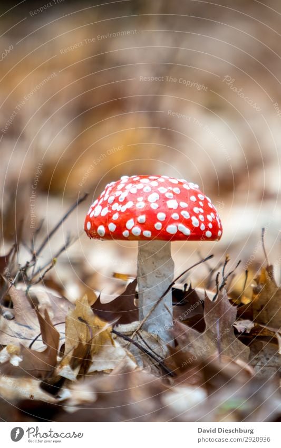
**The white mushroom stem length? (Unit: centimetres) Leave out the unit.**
7.5

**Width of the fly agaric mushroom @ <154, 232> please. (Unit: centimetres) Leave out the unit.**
9.2

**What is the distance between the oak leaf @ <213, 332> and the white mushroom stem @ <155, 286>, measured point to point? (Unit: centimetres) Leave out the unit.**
6.3

